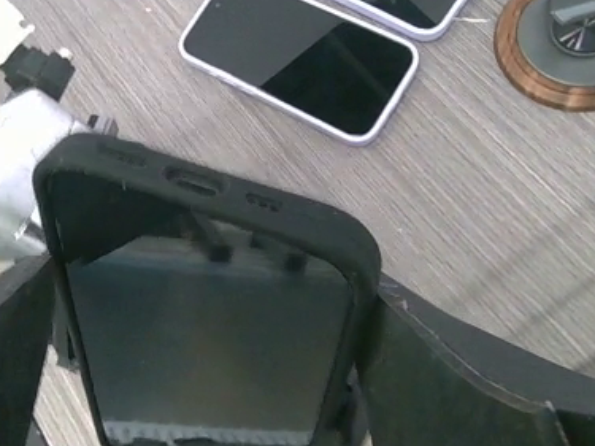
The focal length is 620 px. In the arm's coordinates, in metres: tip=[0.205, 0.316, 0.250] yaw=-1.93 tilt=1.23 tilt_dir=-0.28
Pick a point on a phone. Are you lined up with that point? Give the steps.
Phone: at (202, 332)
Going straight down, the gripper lands at: (298, 367)
Error right in the image ≈ 0.001 m
Error up in the image ≈ -0.014 m, after correcting for the viewing angle (in raw pixels, the point is above the landing spot)
Image right, in the arm's axes = (cos(yaw), sin(yaw)) = (cos(-1.93), sin(-1.93)) = (-0.352, -0.936)
Image up, in the arm's axes = (-sin(yaw), cos(yaw)) = (0.936, -0.352)
Move = error right · image right + error up · image up = 0.001 · (-0.352, -0.936) + (-0.014) · (0.936, -0.352) = (-0.013, 0.004) m
New position = tip + move = (0.205, 0.316) + (-0.013, 0.004) = (0.192, 0.320) m
Distance to move = √((-0.013)² + 0.004²) = 0.014 m
Lined up (within 0.02 m)? 0.014 < 0.02, so yes
